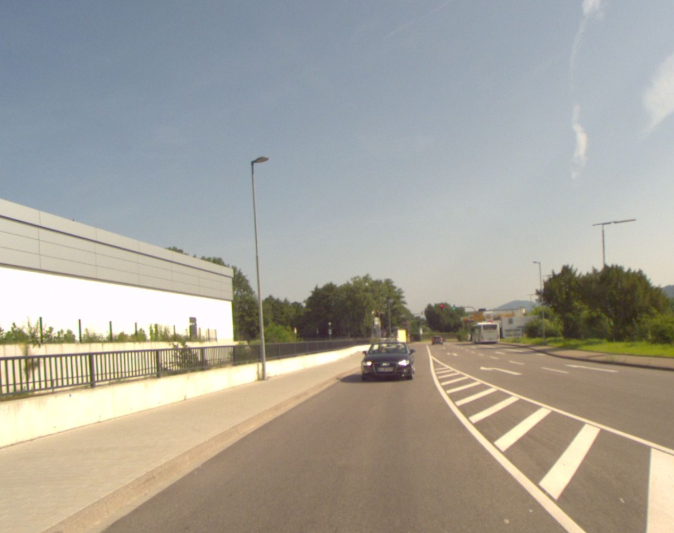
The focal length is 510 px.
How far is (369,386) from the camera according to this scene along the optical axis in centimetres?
1690

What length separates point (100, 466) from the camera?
21.8 feet

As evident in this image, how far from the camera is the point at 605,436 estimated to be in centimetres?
752

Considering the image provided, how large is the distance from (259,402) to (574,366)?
628 inches

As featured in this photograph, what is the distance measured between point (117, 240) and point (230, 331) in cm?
1727

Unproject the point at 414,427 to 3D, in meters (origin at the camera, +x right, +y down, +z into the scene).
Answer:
(1.45, 2.99, 9.19)

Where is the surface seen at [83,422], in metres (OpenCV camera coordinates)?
(-4.63, 2.89, 9.45)

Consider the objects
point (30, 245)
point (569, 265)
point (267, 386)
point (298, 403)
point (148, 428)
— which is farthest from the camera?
point (569, 265)

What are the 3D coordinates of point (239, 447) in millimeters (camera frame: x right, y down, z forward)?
(-1561, 2920, 8082)

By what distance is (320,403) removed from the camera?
42.4 feet

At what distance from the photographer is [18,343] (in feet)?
66.0

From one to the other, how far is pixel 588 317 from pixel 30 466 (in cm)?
4544

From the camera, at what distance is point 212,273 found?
149 ft

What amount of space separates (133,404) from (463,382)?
10.7 m

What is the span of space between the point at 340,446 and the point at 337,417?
9.43ft

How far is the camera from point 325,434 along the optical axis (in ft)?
28.7

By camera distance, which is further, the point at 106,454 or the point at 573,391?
the point at 573,391

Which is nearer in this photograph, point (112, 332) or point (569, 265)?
point (112, 332)

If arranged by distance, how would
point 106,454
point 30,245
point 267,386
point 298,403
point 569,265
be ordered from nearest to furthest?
1. point 106,454
2. point 298,403
3. point 267,386
4. point 30,245
5. point 569,265

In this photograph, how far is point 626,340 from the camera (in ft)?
108

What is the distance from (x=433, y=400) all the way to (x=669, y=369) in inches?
431

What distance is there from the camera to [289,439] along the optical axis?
27.7 feet

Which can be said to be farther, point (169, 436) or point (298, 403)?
point (298, 403)
